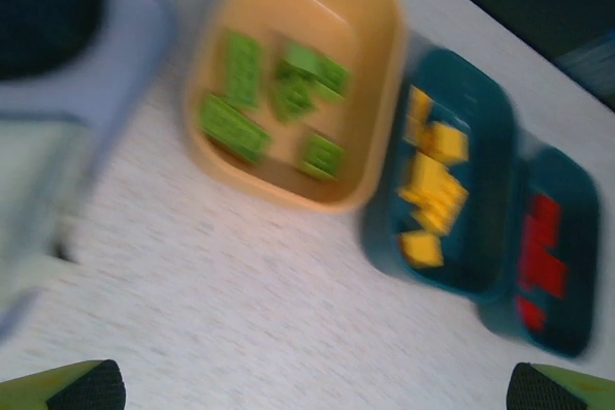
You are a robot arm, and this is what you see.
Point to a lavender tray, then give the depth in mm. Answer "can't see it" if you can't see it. [93, 92], 299 mm
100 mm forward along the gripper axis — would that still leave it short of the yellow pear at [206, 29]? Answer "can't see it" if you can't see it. can't see it
